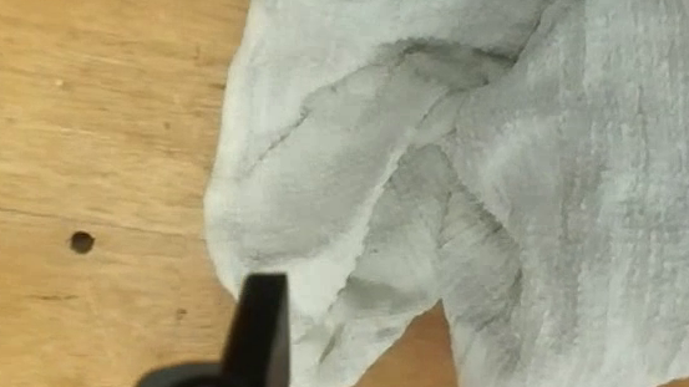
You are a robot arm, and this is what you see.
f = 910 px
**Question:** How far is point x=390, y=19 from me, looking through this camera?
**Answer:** 31.2 centimetres

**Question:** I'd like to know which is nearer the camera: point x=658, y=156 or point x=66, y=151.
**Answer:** Point x=658, y=156

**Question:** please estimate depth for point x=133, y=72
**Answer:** 35.2 centimetres

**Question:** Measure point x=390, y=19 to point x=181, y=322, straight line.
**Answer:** 15.3 centimetres

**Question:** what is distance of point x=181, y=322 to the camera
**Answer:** 37.5 centimetres

